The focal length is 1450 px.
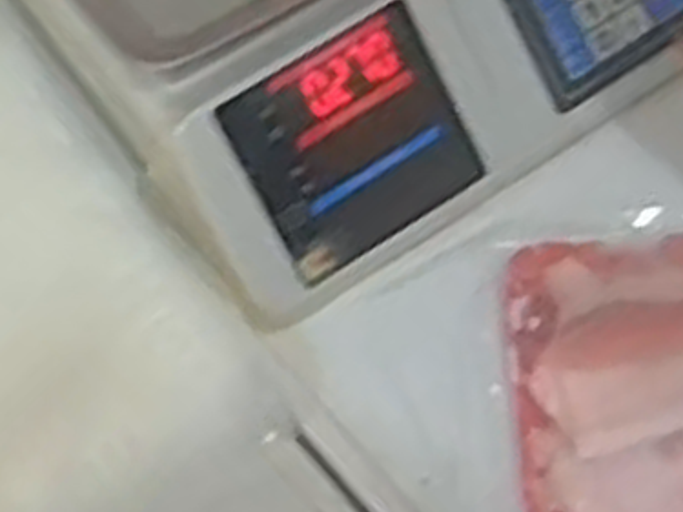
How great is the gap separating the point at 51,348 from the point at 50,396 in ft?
0.078

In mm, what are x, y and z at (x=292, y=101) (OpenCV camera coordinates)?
(-23, -73, 689)

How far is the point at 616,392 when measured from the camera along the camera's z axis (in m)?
0.652

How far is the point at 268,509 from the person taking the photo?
65.5 centimetres

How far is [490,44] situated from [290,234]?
0.138m

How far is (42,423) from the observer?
0.677 m

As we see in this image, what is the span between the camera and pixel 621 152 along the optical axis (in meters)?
0.740

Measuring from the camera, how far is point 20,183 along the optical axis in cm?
72.8

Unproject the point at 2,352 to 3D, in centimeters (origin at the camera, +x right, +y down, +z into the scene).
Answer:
(-16.2, 4.6, 69.2)

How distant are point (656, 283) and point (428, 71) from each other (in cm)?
15.1

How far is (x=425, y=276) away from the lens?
0.719m

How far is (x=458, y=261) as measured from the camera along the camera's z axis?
72.1 cm

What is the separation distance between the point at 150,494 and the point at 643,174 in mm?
296

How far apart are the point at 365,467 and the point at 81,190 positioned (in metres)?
0.198

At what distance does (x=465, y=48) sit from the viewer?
2.344 feet

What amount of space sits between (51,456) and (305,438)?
0.386 feet

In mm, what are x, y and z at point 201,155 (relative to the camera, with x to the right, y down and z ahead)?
(-65, -46, 675)

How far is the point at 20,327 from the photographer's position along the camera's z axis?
0.698 meters
